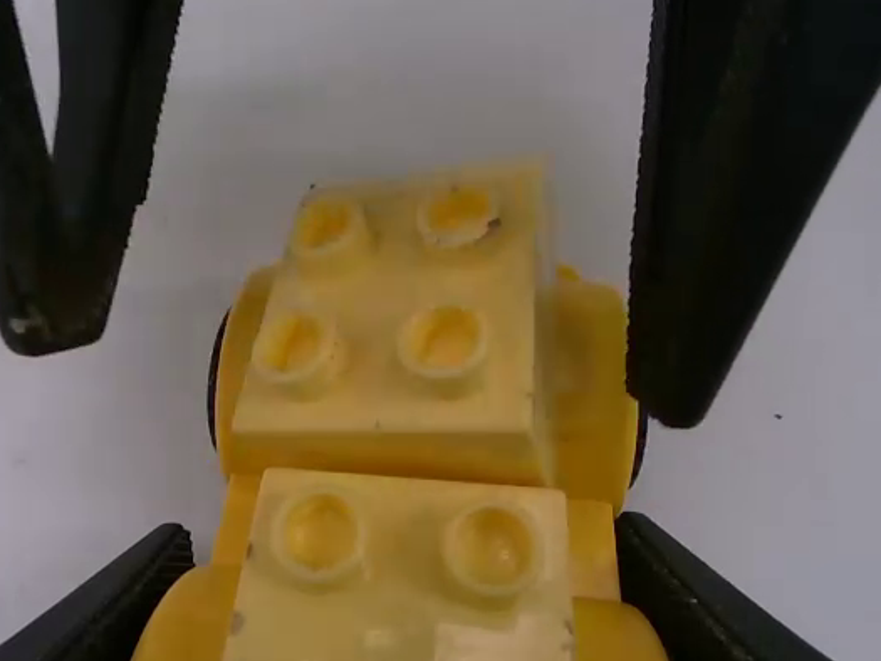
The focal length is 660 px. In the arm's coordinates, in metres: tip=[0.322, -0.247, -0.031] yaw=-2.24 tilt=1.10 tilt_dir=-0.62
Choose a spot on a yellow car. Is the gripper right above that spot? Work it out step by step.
Yellow car: pixel (398, 582)
Going straight down, the gripper lands at: (398, 556)
Error right in the picture ~ 0.003 m
Error up in the picture ~ -0.012 m
Picture right, in the arm's axes = (cos(yaw), sin(yaw)) = (cos(-2.24), sin(-2.24)) = (-0.620, -0.784)
Picture up, in the arm's axes = (-sin(yaw), cos(yaw)) = (0.784, -0.620)
Move = error right * picture right + error up * picture up = 0.003 * (-0.620, -0.784) + (-0.012) * (0.784, -0.620) = (-0.011, 0.005) m
New position = tip + move = (0.322, -0.247) + (-0.011, 0.005) = (0.311, -0.242) m
Distance to move = sqrt((-0.011)**2 + 0.005**2) = 0.012 m
Lined up (within 0.02 m)? 0.012 < 0.02, so yes
